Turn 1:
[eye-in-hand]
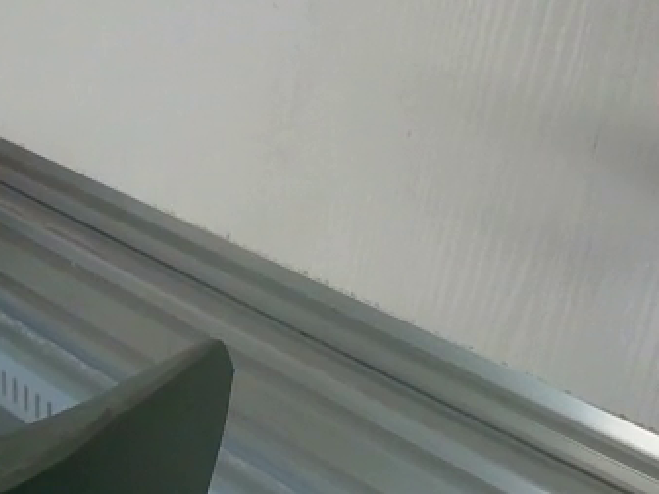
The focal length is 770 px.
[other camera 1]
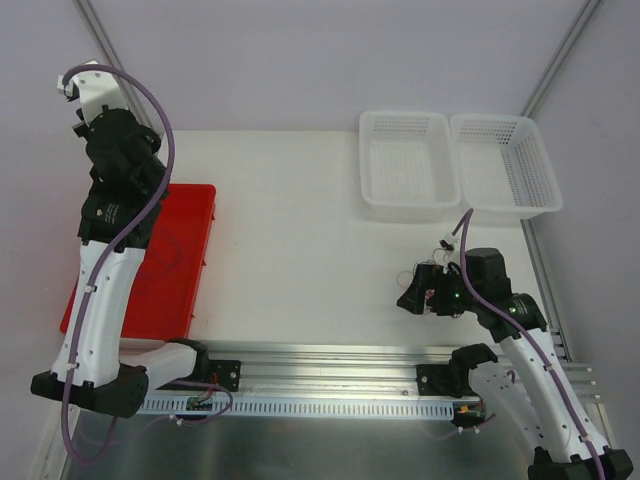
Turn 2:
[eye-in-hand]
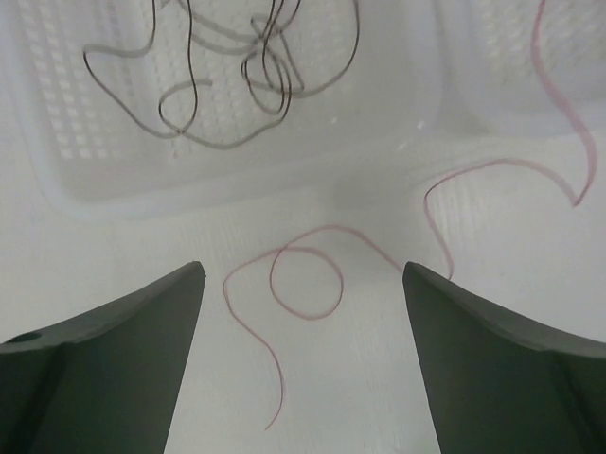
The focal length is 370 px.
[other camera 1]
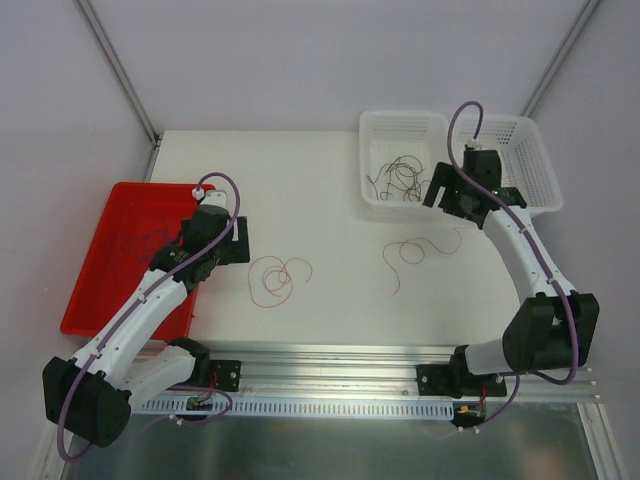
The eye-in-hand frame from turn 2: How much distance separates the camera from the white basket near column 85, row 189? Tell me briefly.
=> Roughly 261 mm from the viewpoint.
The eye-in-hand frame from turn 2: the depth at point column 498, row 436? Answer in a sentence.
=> It's about 79 mm away.
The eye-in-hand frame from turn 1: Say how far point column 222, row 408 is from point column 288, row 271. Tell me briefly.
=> Straight line: 193 mm.
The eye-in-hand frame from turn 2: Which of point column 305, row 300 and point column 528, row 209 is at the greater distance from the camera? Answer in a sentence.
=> I'd go with point column 305, row 300.
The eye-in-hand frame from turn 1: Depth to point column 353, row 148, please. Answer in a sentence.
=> I'd say 306 mm.
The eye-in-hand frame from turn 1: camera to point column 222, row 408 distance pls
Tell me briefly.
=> Looks like 150 mm.
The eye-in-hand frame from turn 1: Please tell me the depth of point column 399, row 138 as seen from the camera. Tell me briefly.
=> 291 mm.
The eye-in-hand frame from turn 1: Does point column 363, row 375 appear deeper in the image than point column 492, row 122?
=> yes
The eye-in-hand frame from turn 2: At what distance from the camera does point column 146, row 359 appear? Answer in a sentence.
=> I'd say 98 mm.
